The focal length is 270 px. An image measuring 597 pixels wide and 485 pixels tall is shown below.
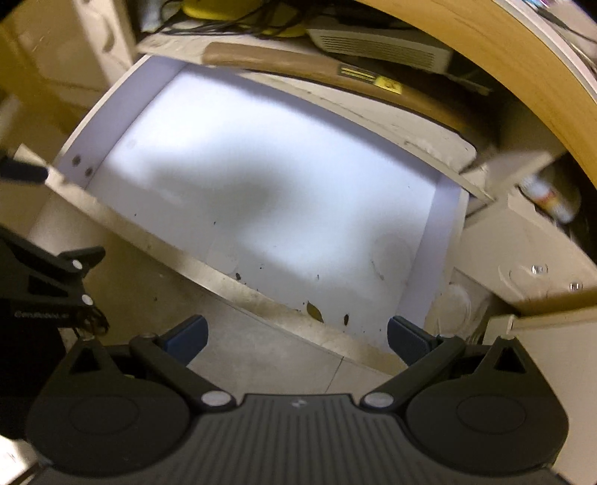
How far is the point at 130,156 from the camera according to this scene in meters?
0.22

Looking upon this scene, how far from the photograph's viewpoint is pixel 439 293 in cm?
18.2

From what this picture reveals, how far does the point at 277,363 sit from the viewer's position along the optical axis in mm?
290

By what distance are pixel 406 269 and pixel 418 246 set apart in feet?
0.08

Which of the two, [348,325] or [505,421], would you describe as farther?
[348,325]

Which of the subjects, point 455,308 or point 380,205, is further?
point 455,308

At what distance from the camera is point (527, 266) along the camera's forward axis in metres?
0.20

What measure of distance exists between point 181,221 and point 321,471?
0.703 feet

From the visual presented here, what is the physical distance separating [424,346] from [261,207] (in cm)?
16.9

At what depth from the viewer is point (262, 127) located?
0.24m

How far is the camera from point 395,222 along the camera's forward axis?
237 mm

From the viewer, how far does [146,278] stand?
0.29 meters

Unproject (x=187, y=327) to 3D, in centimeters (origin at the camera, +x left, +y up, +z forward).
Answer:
(4.6, -3.2, 10.8)

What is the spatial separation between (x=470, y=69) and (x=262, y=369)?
0.36 meters

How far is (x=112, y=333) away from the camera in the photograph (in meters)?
0.27

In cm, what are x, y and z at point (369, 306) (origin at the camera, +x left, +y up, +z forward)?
(-5.9, -4.5, 21.8)

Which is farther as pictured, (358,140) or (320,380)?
(320,380)

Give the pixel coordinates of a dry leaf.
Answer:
(315, 311)

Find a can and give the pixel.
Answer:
(548, 194)
